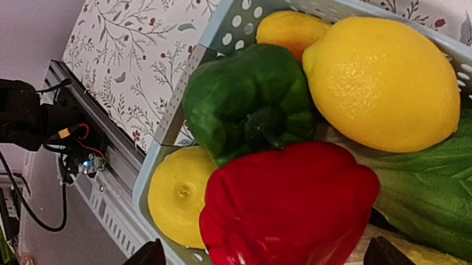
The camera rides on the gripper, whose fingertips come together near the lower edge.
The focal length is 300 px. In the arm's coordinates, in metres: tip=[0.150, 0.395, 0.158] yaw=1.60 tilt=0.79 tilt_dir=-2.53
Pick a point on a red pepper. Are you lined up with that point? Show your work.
Red pepper: pixel (286, 213)
Spot straight below the gripper: (279, 248)
Error right in the picture ≈ -0.002 m
Error up in the picture ≈ 0.012 m
Picture right, in the arm's axes = (cos(yaw), sin(yaw)) = (cos(1.60), sin(1.60)) = (-0.029, 1.000)
Picture up, in the arm's axes = (-sin(yaw), cos(yaw)) = (-1.000, -0.029)
Move = error right × picture right + error up × picture up = -0.002 × (-0.029, 1.000) + 0.012 × (-1.000, -0.029) = (-0.012, -0.002) m
Goal = tip + move = (0.150, 0.395) + (-0.012, -0.002) = (0.138, 0.393) m
Length of the move = √((-0.012)² + (-0.002)²) = 0.012 m
Lined up (within 0.02 m)? 0.012 < 0.02, so yes
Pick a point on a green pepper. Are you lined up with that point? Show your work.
Green pepper: pixel (246, 102)
Spot straight below the gripper: (279, 248)
Error right in the picture ≈ -0.026 m
Error up in the picture ≈ 0.061 m
Picture right, in the arm's axes = (cos(yaw), sin(yaw)) = (cos(1.60), sin(1.60)) = (-0.029, 1.000)
Picture up, in the arm's axes = (-sin(yaw), cos(yaw)) = (-1.000, -0.029)
Move = error right × picture right + error up × picture up = -0.026 × (-0.029, 1.000) + 0.061 × (-1.000, -0.029) = (-0.060, -0.028) m
Goal = tip + move = (0.150, 0.395) + (-0.060, -0.028) = (0.090, 0.367) m
Length of the move = √((-0.060)² + (-0.028)²) = 0.066 m
Lined up (within 0.02 m)? 0.066 ≥ 0.02, so no
